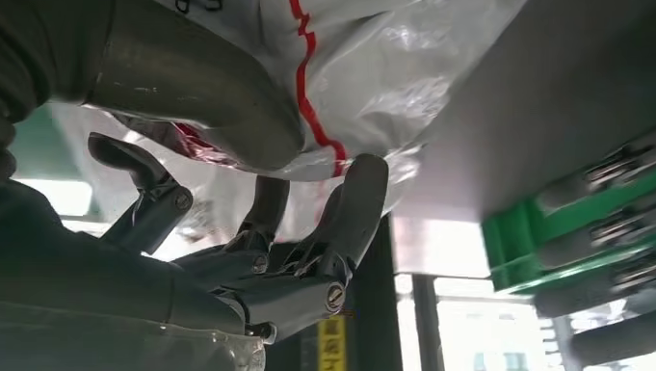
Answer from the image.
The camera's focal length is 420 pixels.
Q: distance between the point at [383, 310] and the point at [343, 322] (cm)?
4.1 cm
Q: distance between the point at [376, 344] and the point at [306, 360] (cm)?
6.4 cm
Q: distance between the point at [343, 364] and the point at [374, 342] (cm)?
3.5 cm
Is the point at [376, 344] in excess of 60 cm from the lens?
No
